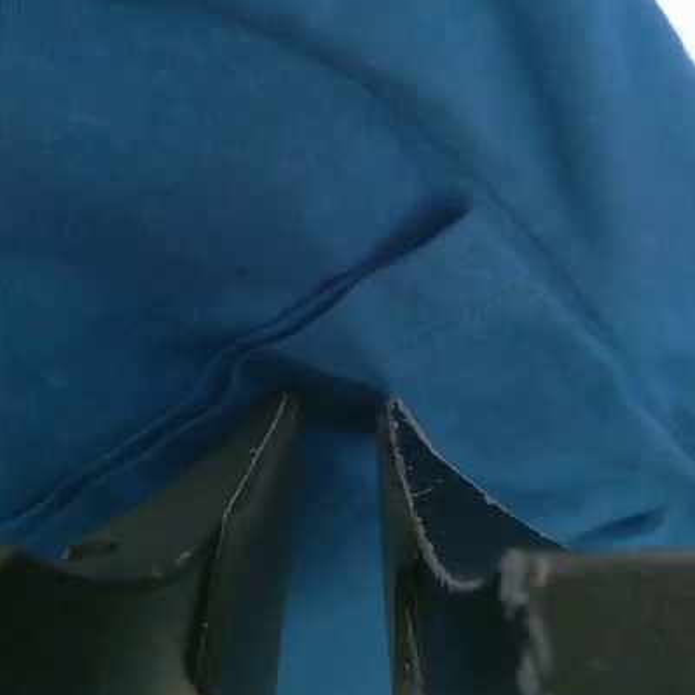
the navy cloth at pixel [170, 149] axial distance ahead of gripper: 1.0 inches
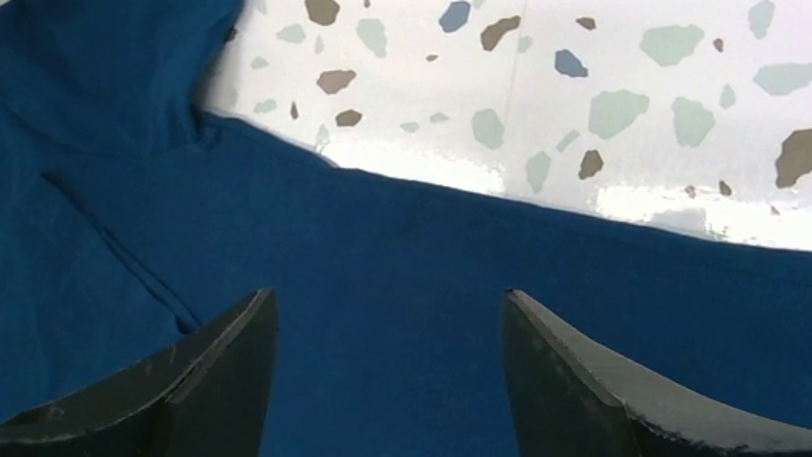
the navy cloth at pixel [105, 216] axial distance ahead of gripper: 6.0 inches
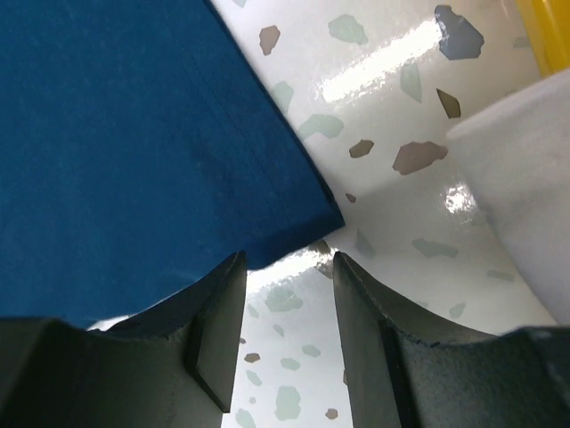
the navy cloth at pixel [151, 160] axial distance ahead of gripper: 2.1 inches
